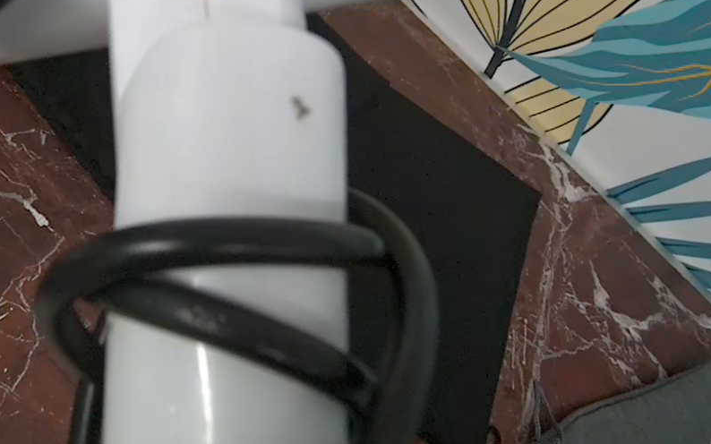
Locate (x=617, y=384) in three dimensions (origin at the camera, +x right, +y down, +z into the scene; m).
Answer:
(0.210, 0.126, 0.587)

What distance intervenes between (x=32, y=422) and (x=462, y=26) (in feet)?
1.720

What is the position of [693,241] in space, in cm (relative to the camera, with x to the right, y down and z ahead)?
(32.2, 1.5, 70.3)

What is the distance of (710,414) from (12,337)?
575 millimetres

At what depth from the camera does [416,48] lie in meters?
0.603

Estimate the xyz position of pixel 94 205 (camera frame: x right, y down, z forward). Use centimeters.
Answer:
(-17.9, -1.0, 38.5)

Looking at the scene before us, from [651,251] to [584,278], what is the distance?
0.104 metres

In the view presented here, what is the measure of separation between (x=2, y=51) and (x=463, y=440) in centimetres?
43.1

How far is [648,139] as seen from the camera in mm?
650

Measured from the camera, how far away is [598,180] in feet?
2.300

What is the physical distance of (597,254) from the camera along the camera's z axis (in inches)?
24.89

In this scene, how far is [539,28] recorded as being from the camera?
0.619 metres

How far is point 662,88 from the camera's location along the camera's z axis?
24.16 inches

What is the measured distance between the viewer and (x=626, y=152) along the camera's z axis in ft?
2.193

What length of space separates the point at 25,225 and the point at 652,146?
0.572 m

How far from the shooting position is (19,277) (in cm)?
34.5

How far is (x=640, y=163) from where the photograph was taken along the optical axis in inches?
26.42
